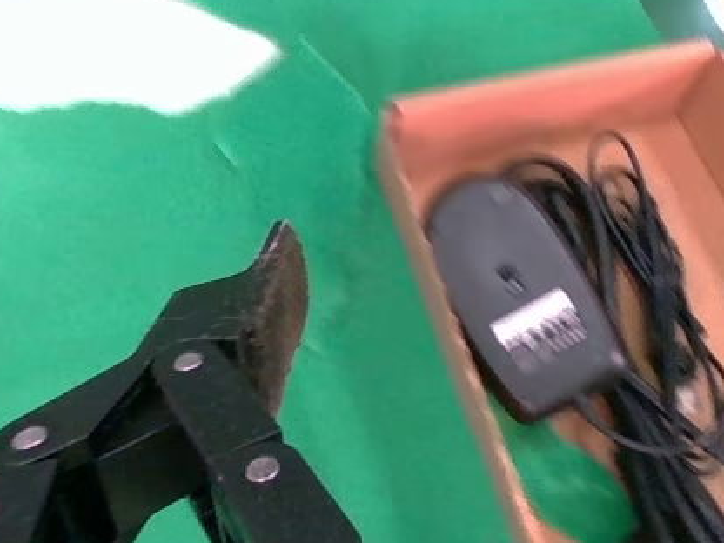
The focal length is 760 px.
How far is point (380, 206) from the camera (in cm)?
36.1
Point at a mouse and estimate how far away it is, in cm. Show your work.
Location: (524, 298)
Edge pixels: (463, 182), (573, 401)
Size in pixels = √((573 - 463)² + (401 - 182)²) = 245 px
Actual size ≈ 10.6 cm
Distance = focal length × actual size / size in pixels = 760 × 10.6 / 245 = 32.9 cm
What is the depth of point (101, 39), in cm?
36.7
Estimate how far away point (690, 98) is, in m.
0.422
